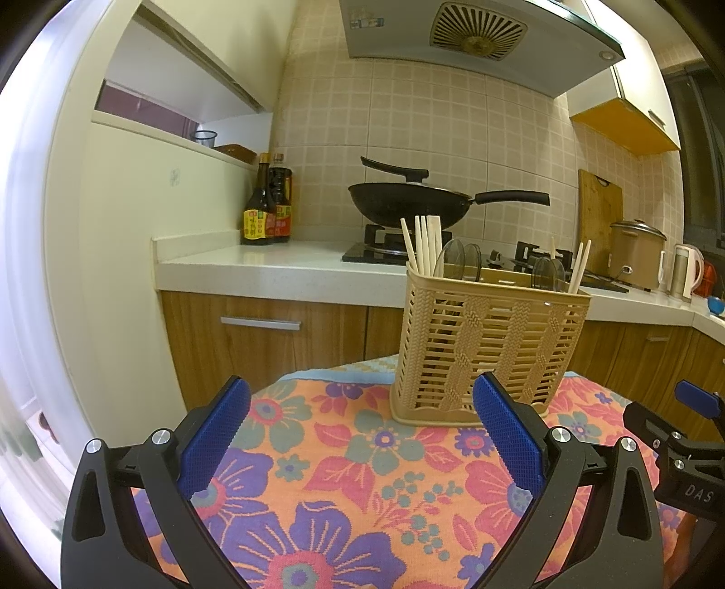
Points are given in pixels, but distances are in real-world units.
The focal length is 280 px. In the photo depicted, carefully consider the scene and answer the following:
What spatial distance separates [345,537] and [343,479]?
0.173 ft

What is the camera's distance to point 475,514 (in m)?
0.145

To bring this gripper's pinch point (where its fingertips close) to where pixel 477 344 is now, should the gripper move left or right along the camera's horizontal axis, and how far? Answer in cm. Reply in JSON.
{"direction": "right", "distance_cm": 9.7}

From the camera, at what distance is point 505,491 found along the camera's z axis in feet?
0.529

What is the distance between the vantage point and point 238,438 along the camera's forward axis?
204 millimetres

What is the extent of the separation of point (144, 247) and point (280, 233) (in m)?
0.472

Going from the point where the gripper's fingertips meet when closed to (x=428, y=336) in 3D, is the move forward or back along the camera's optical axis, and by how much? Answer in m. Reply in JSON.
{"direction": "forward", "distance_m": 0.091}

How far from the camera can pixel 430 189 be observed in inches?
20.91

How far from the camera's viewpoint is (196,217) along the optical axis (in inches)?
20.89

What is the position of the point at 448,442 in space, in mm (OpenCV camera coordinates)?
(79, 130, 223)

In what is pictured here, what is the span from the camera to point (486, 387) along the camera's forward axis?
0.300 feet

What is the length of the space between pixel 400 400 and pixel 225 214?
2.173 feet

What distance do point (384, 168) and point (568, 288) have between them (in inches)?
22.10

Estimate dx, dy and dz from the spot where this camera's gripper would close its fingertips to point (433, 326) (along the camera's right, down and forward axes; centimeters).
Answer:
(5.7, -1.4, 8.7)

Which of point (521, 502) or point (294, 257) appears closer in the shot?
point (521, 502)

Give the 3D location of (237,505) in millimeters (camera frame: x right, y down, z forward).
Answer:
(-87, 143, 141)

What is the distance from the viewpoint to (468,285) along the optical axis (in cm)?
20.2

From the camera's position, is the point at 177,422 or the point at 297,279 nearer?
the point at 297,279

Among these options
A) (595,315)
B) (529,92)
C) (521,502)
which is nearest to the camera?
(521,502)

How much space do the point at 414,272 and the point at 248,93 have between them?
2.930ft

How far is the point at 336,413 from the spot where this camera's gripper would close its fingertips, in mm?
150

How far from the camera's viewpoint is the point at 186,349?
18.27 inches

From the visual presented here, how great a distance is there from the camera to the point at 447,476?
0.185 m

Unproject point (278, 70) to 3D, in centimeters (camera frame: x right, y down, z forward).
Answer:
(-31.9, -88.1, 75.8)

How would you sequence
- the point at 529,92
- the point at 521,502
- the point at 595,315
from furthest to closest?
the point at 529,92 → the point at 595,315 → the point at 521,502

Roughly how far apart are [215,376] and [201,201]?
15.54 inches

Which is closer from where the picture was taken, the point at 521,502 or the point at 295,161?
the point at 521,502
